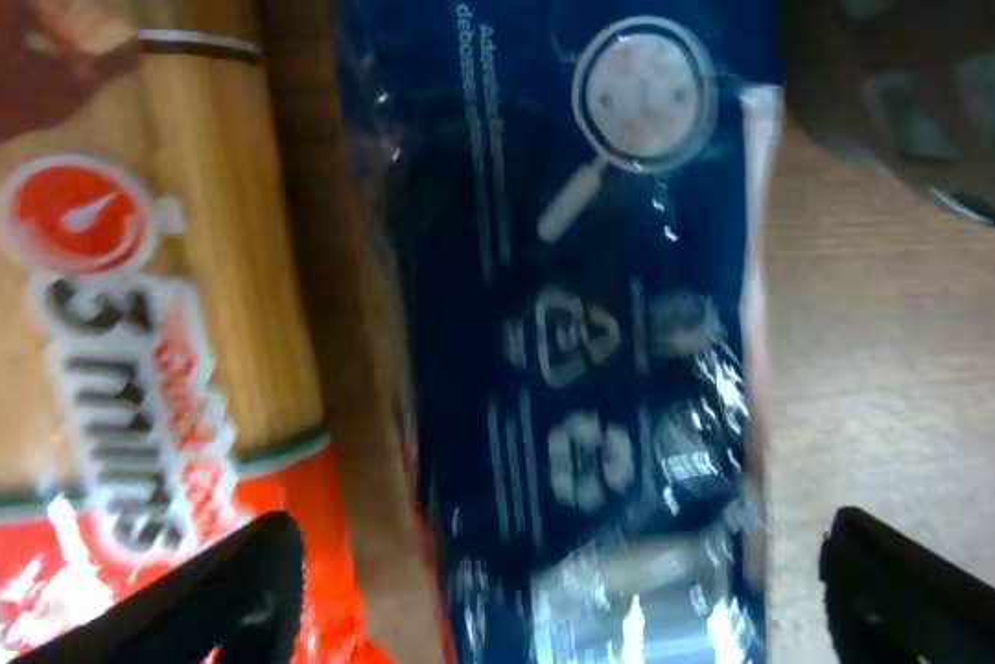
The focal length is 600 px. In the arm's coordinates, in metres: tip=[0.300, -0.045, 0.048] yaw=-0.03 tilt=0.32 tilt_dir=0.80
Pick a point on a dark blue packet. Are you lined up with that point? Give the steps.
Dark blue packet: pixel (581, 351)
Going straight down, the gripper lands at: (576, 544)
Offset right in the picture ≈ -0.002 m
Offset up in the picture ≈ 0.035 m
Picture right, in the arm's axes = (cos(yaw), sin(yaw)) = (cos(-0.03), sin(-0.03)) = (1.000, -0.030)
Picture up, in the arm's axes = (-sin(yaw), cos(yaw)) = (0.030, 1.000)
Move = offset right * picture right + offset up * picture up = -0.002 * (1.000, -0.030) + 0.035 * (0.030, 1.000) = (-0.001, 0.035) m
Target = tip + move = (0.300, -0.045) + (-0.001, 0.035) = (0.299, -0.010) m
Distance to move = sqrt((-0.001)^2 + 0.035^2) = 0.035 m
Lined up (within 0.02 m)? 0.035 >= 0.02, so no
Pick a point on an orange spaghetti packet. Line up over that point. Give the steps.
Orange spaghetti packet: pixel (140, 369)
Going straight down, the gripper lands at: (576, 544)
Offset right in the picture ≈ -0.072 m
Offset up in the picture ≈ 0.025 m
Picture right, in the arm's axes = (cos(yaw), sin(yaw)) = (cos(-0.03), sin(-0.03)) = (1.000, -0.030)
Picture up, in the arm's axes = (-sin(yaw), cos(yaw)) = (0.030, 1.000)
Move = offset right * picture right + offset up * picture up = -0.072 * (1.000, -0.030) + 0.025 * (0.030, 1.000) = (-0.071, 0.027) m
Target = tip + move = (0.300, -0.045) + (-0.071, 0.027) = (0.229, -0.018) m
Distance to move = sqrt((-0.071)^2 + 0.027^2) = 0.076 m
Lined up before the move (within 0.02 m)? 0.076 >= 0.02, so no
